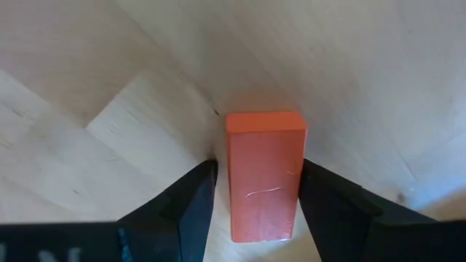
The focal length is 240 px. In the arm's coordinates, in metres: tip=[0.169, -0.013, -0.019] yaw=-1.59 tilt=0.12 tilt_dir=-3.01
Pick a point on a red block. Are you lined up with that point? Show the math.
Red block: at (263, 173)
Where the gripper would land: (256, 170)
Gap right in the picture ~ 0.001 m
Gap up in the picture ~ 0.011 m
Picture right, in the arm's axes = (cos(yaw), sin(yaw)) = (cos(-1.59), sin(-1.59)) = (-0.019, -1.000)
Picture up, in the arm's axes = (-sin(yaw), cos(yaw)) = (1.000, -0.019)
Move = gap right * picture right + gap up * picture up = 0.001 * (-0.019, -1.000) + 0.011 * (1.000, -0.019) = (0.011, -0.001) m
Target = tip + move = (0.169, -0.013) + (0.011, -0.001) = (0.180, -0.014) m
Distance to move = sqrt(0.011**2 + (-0.001)**2) = 0.011 m
Lined up (within 0.02 m)? 0.011 < 0.02, so yes
